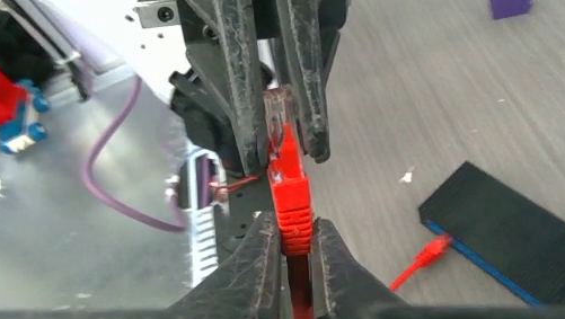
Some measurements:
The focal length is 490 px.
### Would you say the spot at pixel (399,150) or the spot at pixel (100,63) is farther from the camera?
Measured from the camera, the farther of the spot at pixel (399,150) and the spot at pixel (100,63) is the spot at pixel (100,63).

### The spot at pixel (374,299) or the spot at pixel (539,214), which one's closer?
Between the spot at pixel (539,214) and the spot at pixel (374,299), the one closer to the camera is the spot at pixel (374,299).

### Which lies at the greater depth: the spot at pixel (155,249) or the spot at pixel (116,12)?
Between the spot at pixel (155,249) and the spot at pixel (116,12), the object deeper in the scene is the spot at pixel (155,249).

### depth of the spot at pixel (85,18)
The depth of the spot at pixel (85,18) is 43.3 cm.

